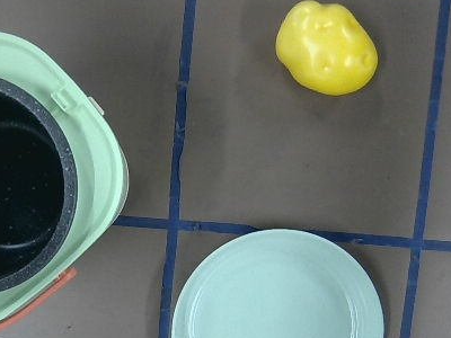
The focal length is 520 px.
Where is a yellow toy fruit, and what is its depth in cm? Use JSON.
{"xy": [327, 47], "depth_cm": 44.4}
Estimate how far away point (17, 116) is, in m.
0.415
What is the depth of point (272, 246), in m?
0.495
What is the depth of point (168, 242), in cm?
51.0
